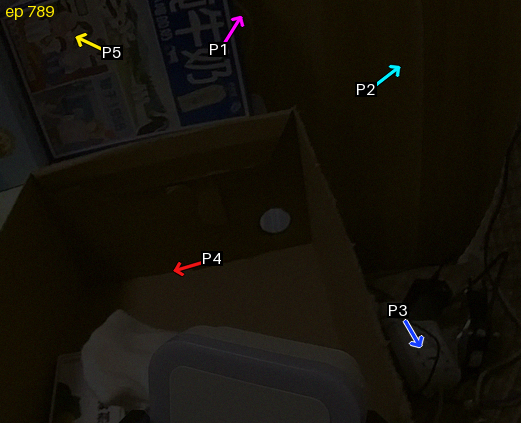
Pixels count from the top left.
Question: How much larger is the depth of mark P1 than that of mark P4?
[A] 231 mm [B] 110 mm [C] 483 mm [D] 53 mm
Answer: A

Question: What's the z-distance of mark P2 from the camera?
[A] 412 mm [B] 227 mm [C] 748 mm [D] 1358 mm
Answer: C

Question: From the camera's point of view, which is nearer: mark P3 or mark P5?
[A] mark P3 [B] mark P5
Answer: B

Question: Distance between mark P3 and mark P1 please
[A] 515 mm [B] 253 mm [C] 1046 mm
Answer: A

